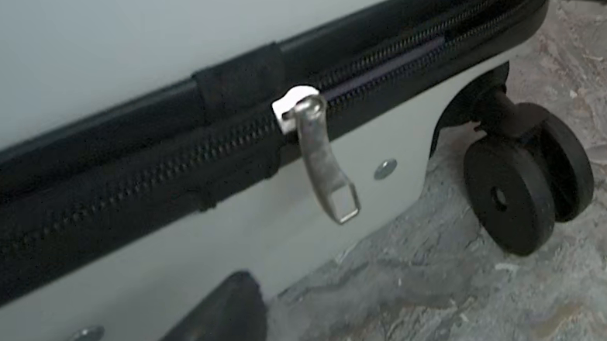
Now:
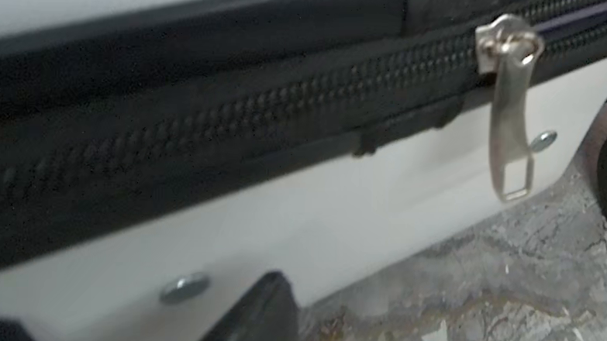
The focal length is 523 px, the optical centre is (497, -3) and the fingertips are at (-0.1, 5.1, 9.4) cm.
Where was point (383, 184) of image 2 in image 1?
[236, 228]
